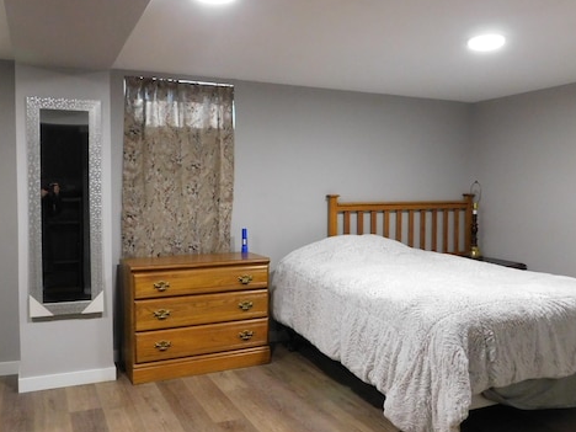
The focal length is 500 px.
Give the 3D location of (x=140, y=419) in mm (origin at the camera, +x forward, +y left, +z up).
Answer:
(2719, 804, -1108)

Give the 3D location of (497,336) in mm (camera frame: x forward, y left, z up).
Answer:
(2390, -983, -566)

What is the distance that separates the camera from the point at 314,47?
3012 mm

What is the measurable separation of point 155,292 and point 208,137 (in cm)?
128

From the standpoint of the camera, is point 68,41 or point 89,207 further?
point 89,207

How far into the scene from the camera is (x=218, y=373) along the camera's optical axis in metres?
3.42

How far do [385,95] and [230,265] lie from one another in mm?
2230

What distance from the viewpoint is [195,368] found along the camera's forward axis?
11.1 ft

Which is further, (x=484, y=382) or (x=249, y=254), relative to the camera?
(x=249, y=254)

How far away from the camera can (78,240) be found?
3188 mm

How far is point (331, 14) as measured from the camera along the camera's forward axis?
2430 mm

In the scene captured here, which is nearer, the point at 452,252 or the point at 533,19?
the point at 533,19

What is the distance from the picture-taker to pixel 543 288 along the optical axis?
272cm

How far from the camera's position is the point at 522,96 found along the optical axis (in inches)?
178

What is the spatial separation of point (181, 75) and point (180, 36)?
998mm

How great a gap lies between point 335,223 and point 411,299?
1803 mm

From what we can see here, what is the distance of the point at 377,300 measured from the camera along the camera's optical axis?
2.78 metres

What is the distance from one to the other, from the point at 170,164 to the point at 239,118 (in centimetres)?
67

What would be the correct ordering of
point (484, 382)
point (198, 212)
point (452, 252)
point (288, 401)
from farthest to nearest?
1. point (452, 252)
2. point (198, 212)
3. point (288, 401)
4. point (484, 382)

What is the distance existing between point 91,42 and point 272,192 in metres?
1.96

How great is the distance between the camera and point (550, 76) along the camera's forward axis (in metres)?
3.84

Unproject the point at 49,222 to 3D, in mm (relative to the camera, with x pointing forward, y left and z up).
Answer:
(3102, 1496, -39)

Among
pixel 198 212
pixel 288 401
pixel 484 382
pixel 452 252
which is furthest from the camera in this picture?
pixel 452 252
